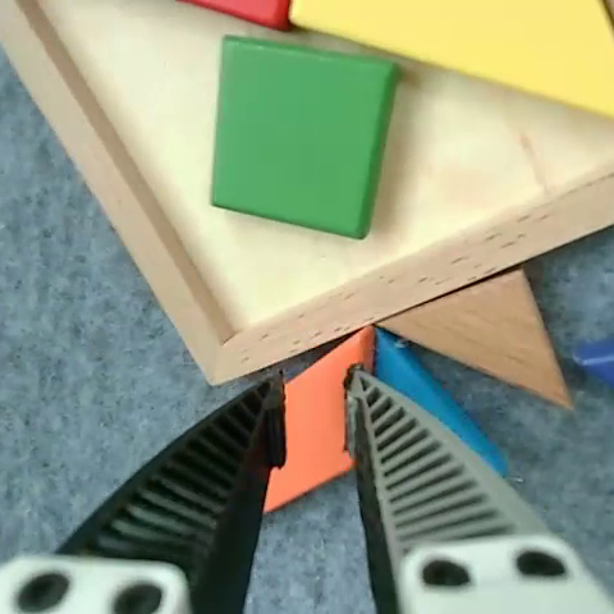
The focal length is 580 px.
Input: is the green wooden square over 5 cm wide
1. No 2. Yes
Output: 1. No
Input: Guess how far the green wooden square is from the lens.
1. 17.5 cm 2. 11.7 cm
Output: 2. 11.7 cm
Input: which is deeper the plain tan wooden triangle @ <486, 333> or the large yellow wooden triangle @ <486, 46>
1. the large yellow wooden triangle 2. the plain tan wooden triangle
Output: 2. the plain tan wooden triangle
